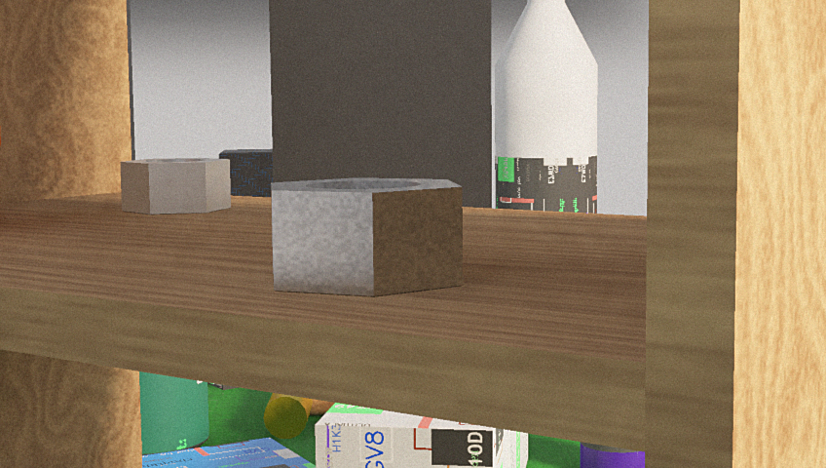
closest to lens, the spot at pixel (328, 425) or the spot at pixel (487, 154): the spot at pixel (328, 425)
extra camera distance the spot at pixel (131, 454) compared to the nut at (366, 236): 29 centimeters
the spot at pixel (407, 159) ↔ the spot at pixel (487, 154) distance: 20 centimeters
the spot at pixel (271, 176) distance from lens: 388 centimeters
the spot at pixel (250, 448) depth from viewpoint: 68 centimeters
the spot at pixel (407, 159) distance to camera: 322 centimeters
